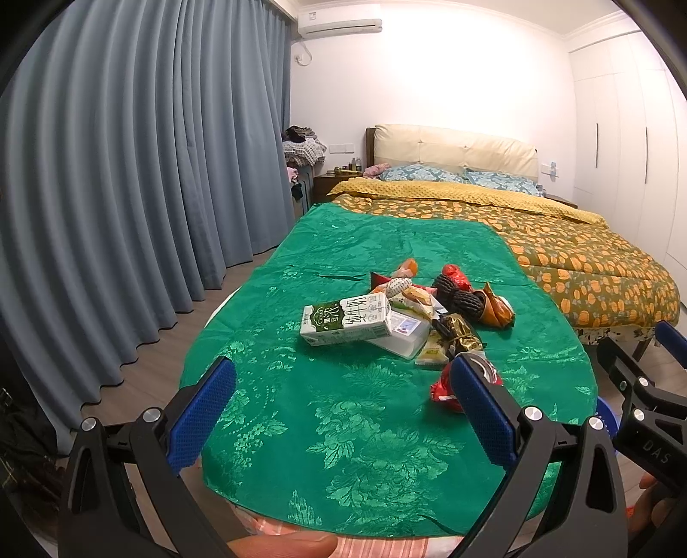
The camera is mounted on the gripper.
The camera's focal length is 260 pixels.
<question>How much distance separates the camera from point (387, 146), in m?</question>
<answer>About 2.17 meters</answer>
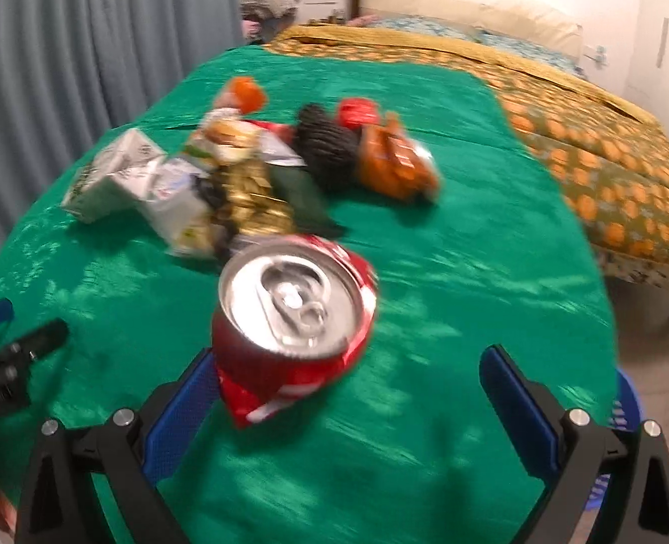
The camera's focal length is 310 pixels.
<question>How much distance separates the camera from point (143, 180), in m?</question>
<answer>About 0.19 meters</answer>
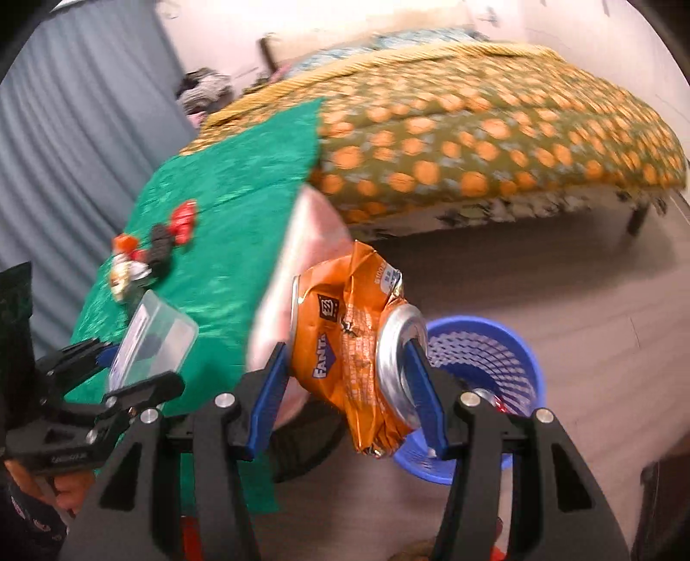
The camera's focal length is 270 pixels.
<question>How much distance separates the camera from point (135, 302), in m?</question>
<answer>About 0.28 meters</answer>
